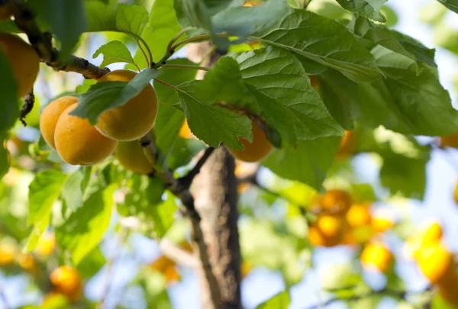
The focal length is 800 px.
Input: Distance, the apricot at column 129, row 112 to the green leaf at column 320, row 44?
Output: Approx. 135 mm
Input: i need the depth for the green leaf at column 320, row 44
Output: Approx. 533 mm
Input: Tell me how far into the scene the apricot at column 129, row 112 sits, measured from the camera.
Output: Approx. 514 mm
Input: How far from the camera would you say the brown twig at column 27, row 107 is?
Output: Approx. 574 mm
Input: depth from camera for the apricot cluster at column 104, row 131
Output: Approx. 526 mm
Input: Distance from camera: which is greater, pixel column 326, row 92 or pixel column 121, row 24?
Output: Pixel column 326, row 92
Input: is pixel column 139, row 181 closer than 310 mm to the camera
Output: No
